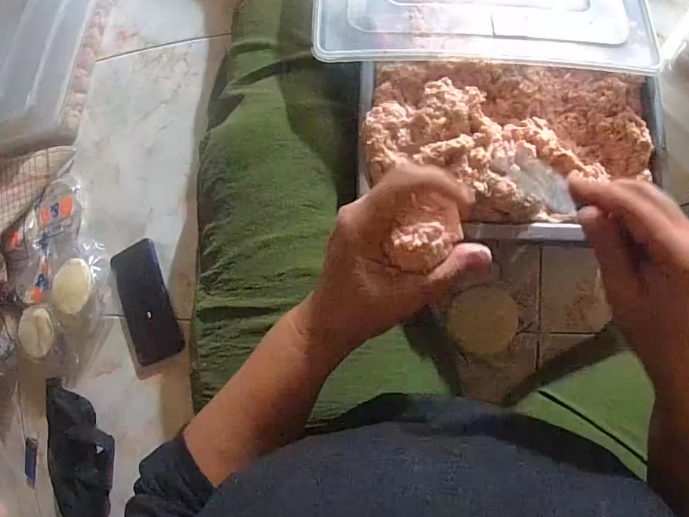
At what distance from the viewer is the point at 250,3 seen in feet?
1.681

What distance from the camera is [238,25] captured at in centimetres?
51.6

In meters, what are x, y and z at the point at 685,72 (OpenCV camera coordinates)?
(0.346, -0.212, 0.366)

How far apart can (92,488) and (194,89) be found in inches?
22.76

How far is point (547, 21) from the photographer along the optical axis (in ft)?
1.291

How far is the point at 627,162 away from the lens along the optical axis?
39.8 centimetres

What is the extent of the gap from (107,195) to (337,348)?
1.622 feet

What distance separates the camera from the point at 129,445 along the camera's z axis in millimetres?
577

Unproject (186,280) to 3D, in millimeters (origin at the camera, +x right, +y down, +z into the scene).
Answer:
(-205, 25, 574)

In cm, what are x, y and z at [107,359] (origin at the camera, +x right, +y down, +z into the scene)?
(-34.4, 13.2, 59.1)

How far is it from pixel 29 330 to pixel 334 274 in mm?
560

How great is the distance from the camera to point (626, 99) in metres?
0.400

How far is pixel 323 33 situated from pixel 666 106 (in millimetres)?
398

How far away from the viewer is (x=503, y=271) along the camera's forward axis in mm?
500

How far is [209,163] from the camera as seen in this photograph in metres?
0.441

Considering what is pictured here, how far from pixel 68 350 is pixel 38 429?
154 mm

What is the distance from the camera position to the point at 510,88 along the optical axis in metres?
0.403
